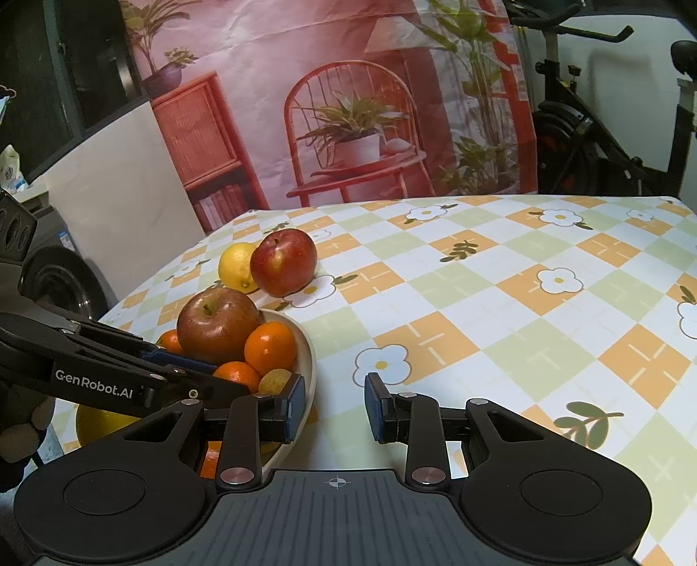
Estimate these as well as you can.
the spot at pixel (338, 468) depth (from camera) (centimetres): 15.7
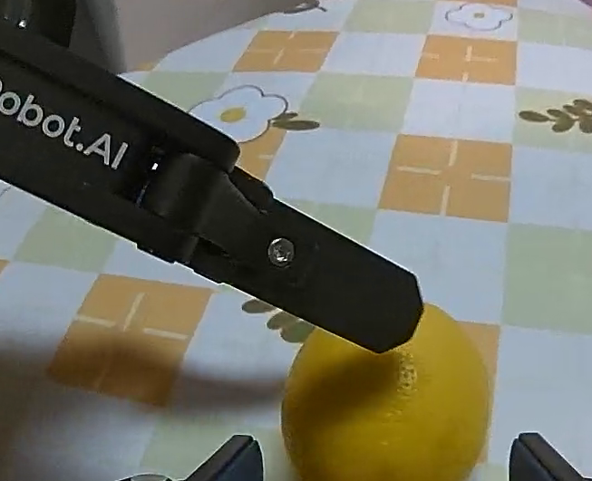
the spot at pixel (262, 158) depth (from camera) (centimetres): 32.5
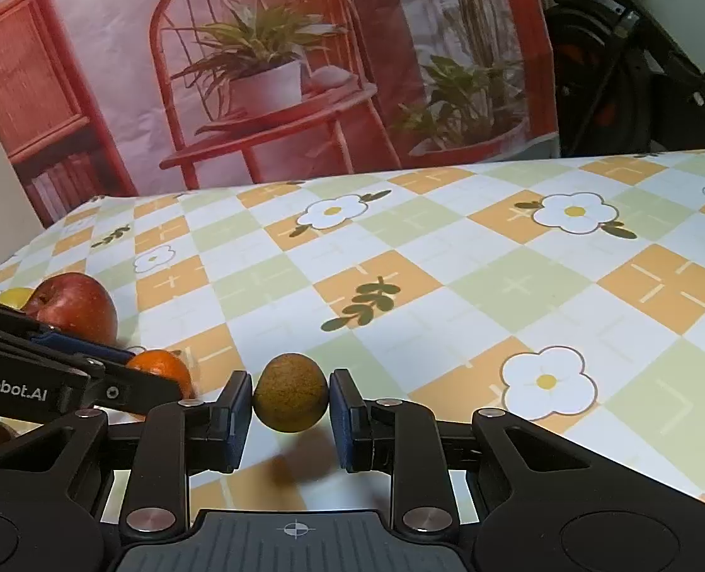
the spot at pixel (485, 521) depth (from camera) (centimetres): 5.7
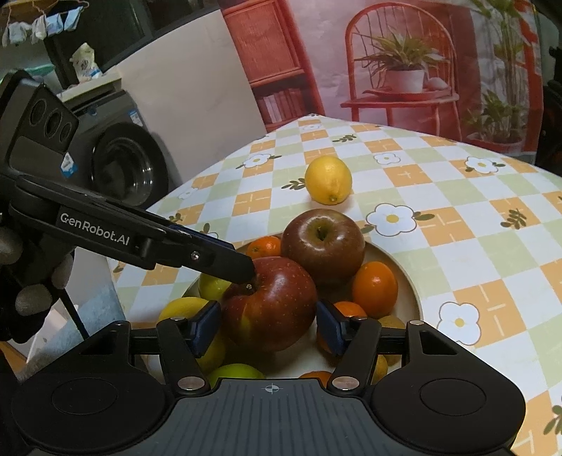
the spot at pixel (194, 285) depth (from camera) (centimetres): 23.3
